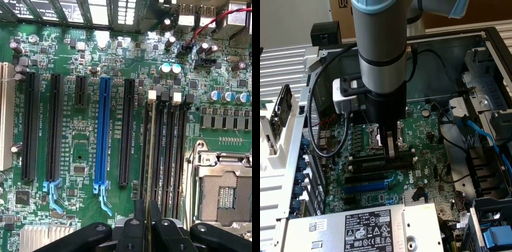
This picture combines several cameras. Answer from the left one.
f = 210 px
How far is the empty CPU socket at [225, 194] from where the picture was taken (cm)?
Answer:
about 19cm
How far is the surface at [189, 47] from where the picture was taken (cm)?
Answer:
about 17cm
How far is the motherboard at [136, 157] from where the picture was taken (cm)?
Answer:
about 18cm
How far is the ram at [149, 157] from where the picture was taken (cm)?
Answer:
about 18cm
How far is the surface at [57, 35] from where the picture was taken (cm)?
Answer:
about 18cm
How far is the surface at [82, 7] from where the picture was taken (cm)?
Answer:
about 15cm
